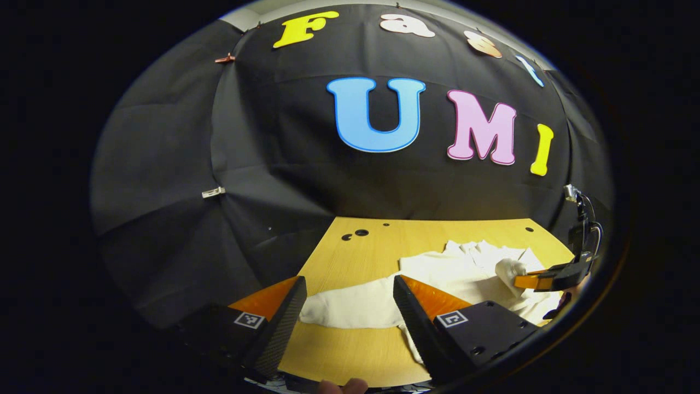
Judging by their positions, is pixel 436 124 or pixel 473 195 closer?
pixel 436 124

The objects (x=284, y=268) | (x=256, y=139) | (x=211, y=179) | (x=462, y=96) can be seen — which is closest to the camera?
(x=462, y=96)

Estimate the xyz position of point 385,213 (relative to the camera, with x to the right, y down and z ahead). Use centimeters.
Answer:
(15.9, 6.2, 75.7)

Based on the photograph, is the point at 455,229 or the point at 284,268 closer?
the point at 455,229

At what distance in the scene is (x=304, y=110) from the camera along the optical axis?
55.5cm

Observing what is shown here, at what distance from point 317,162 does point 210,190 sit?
1.448 feet

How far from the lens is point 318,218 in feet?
2.562

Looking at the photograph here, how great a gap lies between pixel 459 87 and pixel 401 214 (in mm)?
660

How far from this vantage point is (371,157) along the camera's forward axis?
622 millimetres

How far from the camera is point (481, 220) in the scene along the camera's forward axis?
26.25 inches

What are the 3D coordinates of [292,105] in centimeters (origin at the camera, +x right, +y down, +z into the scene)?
(-21.5, -41.0, 54.7)

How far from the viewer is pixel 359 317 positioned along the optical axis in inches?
11.74

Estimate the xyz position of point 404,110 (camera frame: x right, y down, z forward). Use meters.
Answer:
(0.193, -0.352, 0.510)

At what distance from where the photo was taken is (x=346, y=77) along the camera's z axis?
1.554ft

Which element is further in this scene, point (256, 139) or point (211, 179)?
point (256, 139)

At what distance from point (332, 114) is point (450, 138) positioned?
0.441 meters

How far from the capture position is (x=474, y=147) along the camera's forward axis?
1.696 feet

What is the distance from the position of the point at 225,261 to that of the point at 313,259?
1.270 feet

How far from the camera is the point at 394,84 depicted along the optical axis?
465 millimetres

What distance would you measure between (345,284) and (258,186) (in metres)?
0.543

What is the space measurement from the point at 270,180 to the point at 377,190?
45.0 centimetres

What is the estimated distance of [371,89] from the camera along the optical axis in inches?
19.15

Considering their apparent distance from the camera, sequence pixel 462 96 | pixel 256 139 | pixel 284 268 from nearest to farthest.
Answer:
1. pixel 462 96
2. pixel 256 139
3. pixel 284 268
